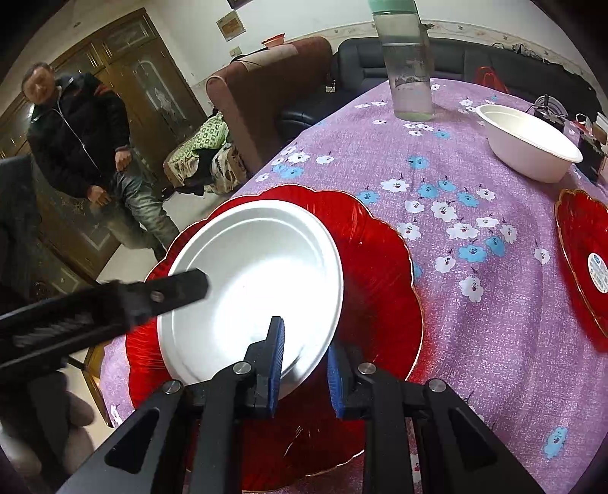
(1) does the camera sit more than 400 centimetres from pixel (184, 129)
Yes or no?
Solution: No
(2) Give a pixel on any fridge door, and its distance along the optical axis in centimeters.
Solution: Not visible
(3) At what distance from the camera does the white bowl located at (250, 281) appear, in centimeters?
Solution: 16.9
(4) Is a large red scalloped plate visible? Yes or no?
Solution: Yes
